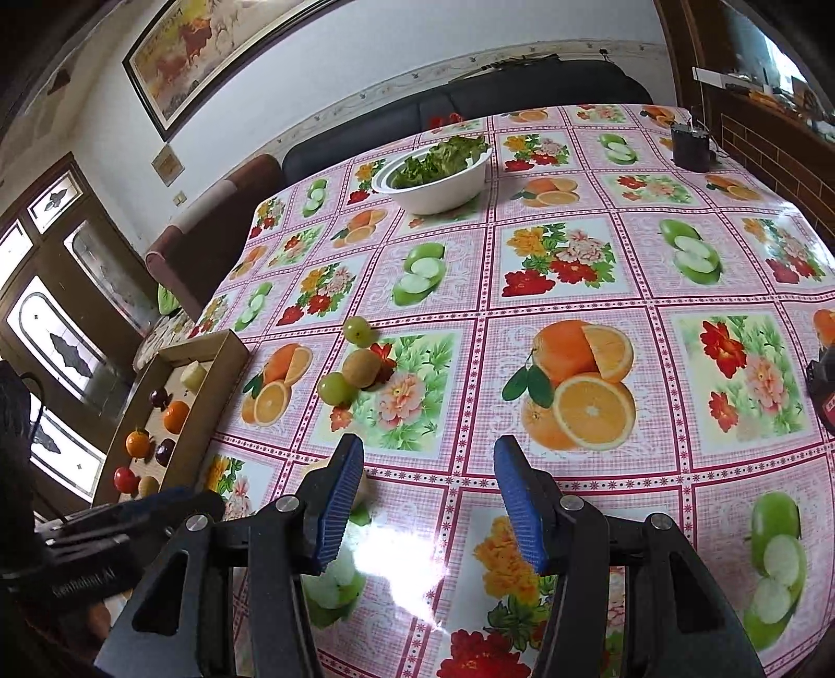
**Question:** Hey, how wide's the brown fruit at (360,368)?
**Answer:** 1.0 inches

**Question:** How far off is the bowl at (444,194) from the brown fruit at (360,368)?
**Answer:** 8.3 inches

